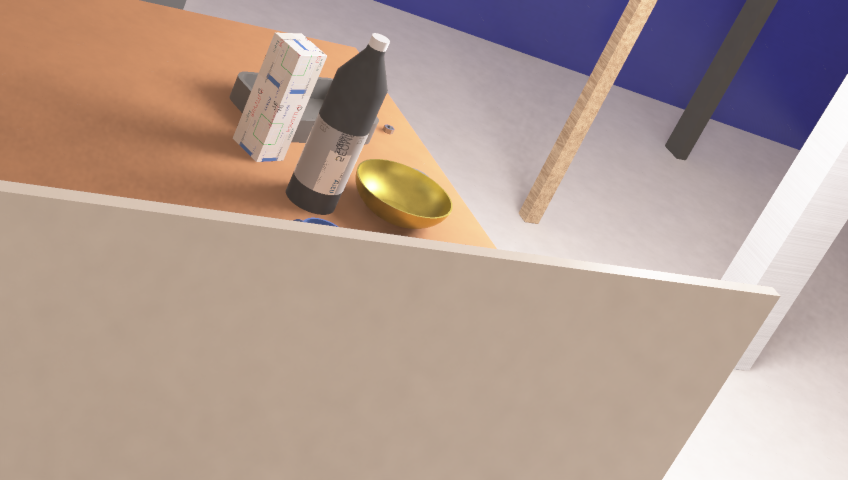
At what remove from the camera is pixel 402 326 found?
1.670 metres

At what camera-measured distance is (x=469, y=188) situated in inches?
168.68

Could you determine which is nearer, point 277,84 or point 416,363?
point 416,363

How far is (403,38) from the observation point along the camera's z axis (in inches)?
202.56

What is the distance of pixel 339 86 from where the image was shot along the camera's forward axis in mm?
2212

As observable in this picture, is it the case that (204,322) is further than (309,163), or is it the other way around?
(309,163)

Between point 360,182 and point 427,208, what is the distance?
0.519 feet

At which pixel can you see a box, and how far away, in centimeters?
(279, 96), 232.1 centimeters

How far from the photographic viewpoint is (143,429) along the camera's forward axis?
5.275ft

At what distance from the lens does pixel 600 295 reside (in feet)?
5.818

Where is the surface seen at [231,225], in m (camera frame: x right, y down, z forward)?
(-0.204, -0.015, 1.481)

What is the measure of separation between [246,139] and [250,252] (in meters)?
0.900

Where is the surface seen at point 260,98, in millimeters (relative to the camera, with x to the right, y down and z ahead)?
(-275, -238, 2353)

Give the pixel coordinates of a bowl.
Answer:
[402,194]

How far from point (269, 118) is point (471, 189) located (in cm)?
198.4

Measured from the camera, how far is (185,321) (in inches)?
60.46

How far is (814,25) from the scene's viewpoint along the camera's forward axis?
223.48 inches

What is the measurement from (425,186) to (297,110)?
0.274 meters

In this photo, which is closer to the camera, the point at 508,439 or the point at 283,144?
the point at 508,439
